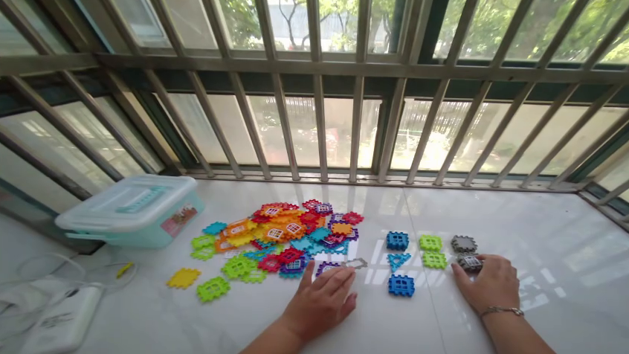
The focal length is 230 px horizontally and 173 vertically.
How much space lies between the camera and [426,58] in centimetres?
57.8

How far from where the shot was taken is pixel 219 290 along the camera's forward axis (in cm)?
45.7

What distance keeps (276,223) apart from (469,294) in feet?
1.586

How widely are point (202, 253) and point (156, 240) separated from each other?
0.108 m

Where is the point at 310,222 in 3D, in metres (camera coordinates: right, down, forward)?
(-0.010, 0.162, 0.613)

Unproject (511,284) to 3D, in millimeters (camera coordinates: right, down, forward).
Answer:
(377, 267, 348)

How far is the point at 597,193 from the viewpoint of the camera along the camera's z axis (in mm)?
644

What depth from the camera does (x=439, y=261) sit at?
0.466 metres

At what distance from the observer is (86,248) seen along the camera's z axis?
605 mm

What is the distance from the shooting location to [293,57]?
23.54 inches

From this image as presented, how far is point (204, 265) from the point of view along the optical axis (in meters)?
0.529

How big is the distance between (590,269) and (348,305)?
975 mm

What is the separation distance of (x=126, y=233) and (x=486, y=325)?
2.441 ft

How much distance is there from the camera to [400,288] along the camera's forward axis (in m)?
0.405

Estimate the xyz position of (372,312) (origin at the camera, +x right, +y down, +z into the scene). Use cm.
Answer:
(10.8, 33.9, 37.5)

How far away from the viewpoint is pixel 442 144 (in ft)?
16.585

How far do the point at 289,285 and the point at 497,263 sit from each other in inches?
17.27
